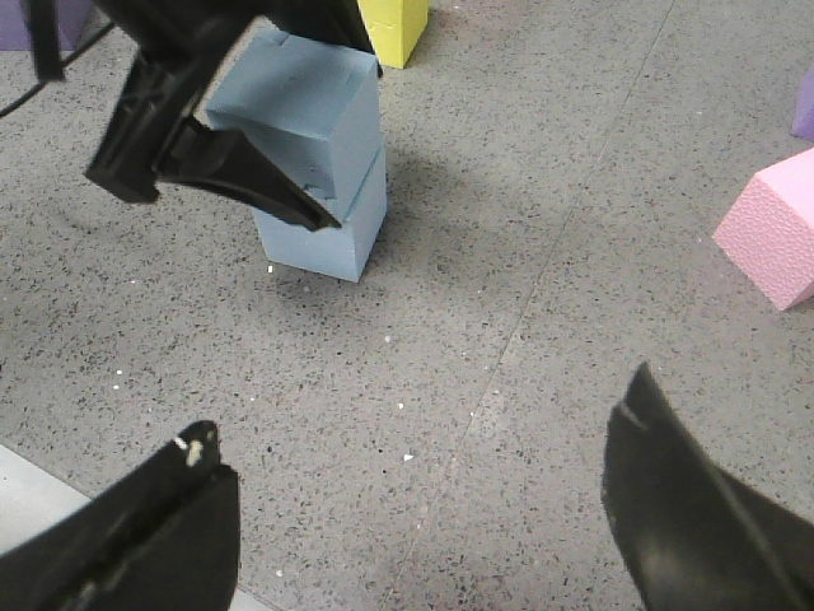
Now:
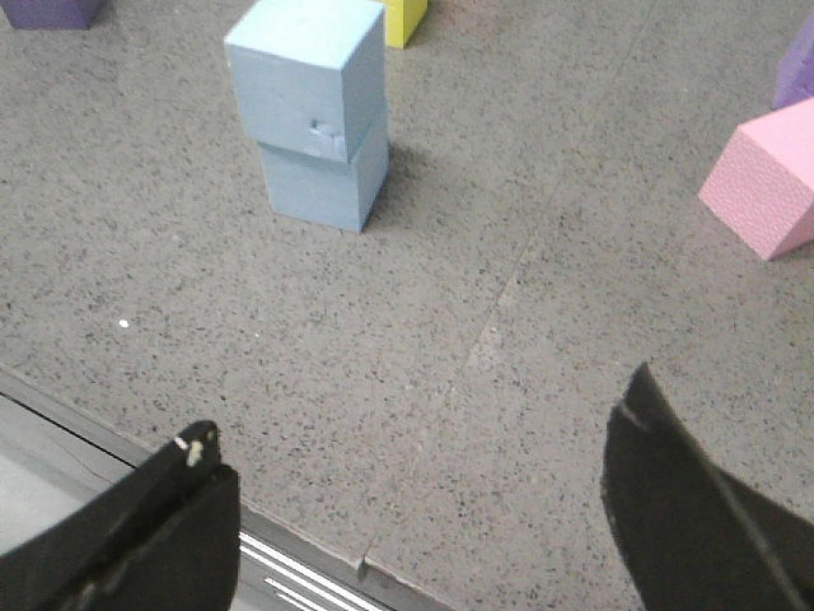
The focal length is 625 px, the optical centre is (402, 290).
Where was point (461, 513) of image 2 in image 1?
[461, 599]
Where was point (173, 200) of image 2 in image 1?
[165, 247]
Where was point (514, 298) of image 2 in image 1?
[518, 356]
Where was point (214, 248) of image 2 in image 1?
[207, 301]
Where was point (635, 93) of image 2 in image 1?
[647, 118]
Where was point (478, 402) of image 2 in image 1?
[480, 474]
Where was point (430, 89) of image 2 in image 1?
[431, 116]
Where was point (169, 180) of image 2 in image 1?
[161, 223]
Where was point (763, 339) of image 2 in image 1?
[777, 401]
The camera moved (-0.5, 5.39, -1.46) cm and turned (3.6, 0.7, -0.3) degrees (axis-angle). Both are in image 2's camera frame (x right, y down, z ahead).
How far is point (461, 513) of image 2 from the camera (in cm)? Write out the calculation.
Same point in image 1: (461, 599)
Lens distortion: small
Without the rotation = (461, 599) rotated by (-3.6, -0.7, 0.3) degrees = (453, 649)
Parallax in y = 649 - 513 = 136 px
Pixels from centre = 649 - 290 = 359 px
Depth = (focal length × move down - pixels from centre × move ahead) / parallax = (625 × 5.39 - 359 × (-1.46)) / 136 = (3368.75 - (-524.14)) / 136 = 3892.89 / 136 = 28.6 cm
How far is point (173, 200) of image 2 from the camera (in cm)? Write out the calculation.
Same point in image 1: (165, 247)
Lens distortion: small
Without the rotation = (165, 247) rotated by (-3.6, -0.7, 0.3) degrees = (157, 285)
Parallax in y = 285 - 200 = 85 px
Pixels from centre = 285 - 290 = -5 px
Depth = (focal length × move down - pixels from centre × move ahead) / parallax = (625 × 5.39 - (-5) × (-1.46)) / 85 = (3368.75 - 7.3) / 85 = 3361.45 / 85 = 39.5 cm
